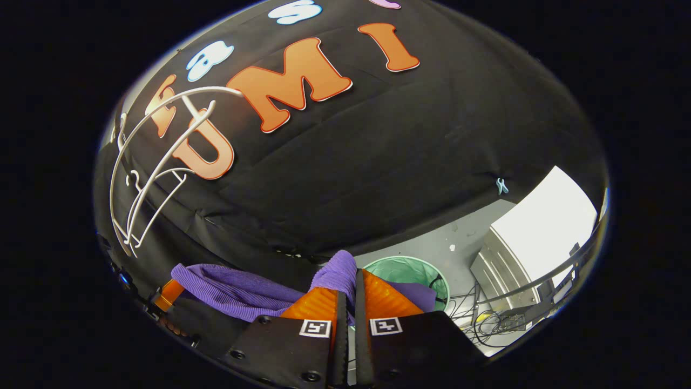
Input: Please determine whether the point at (249, 221) is closer to the camera than the point at (435, 131). Answer yes or no.
Output: No
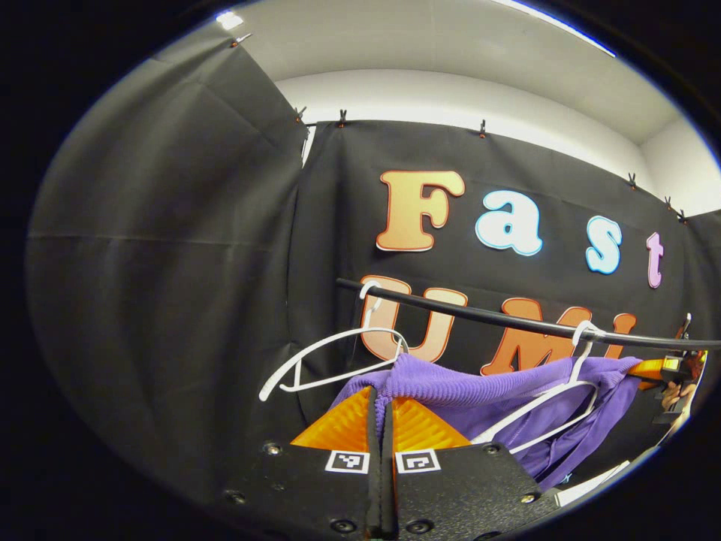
Input: Please determine whether the black rail at pixel (503, 318) is closer to the camera than the purple garment at pixel (496, 398). Answer yes or no.
Output: No
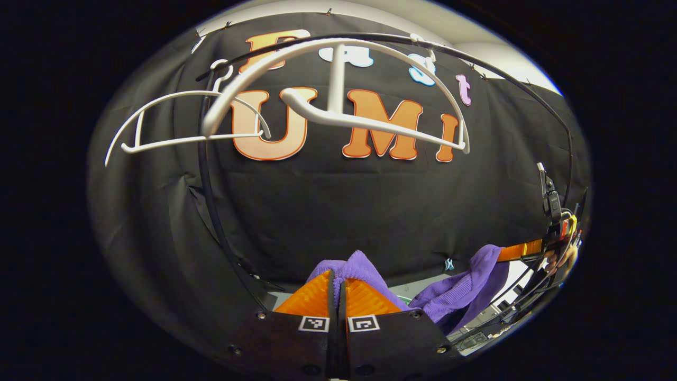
Input: Please determine whether the point at (474, 228) is closer to the camera than the point at (295, 195). Answer yes or no.
Output: No
